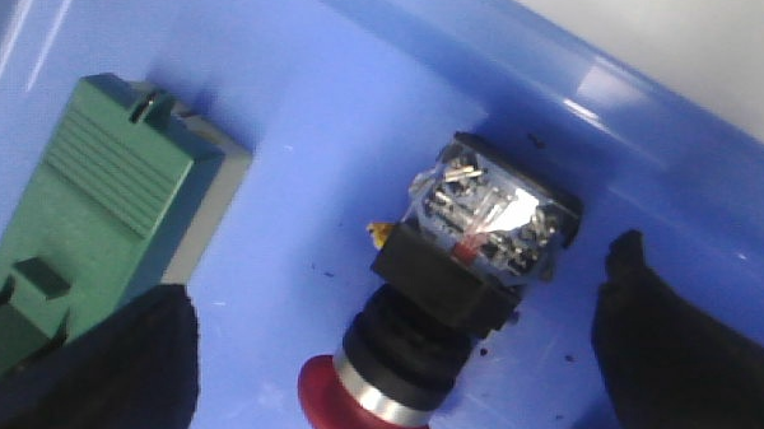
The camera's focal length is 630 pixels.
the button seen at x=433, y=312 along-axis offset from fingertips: 0.018 metres
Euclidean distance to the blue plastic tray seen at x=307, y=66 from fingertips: 0.084 metres
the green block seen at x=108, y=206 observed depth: 0.154 metres
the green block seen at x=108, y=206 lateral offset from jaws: left by 0.069 metres
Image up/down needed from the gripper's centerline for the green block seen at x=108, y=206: up
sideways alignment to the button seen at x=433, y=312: right by 0.009 metres
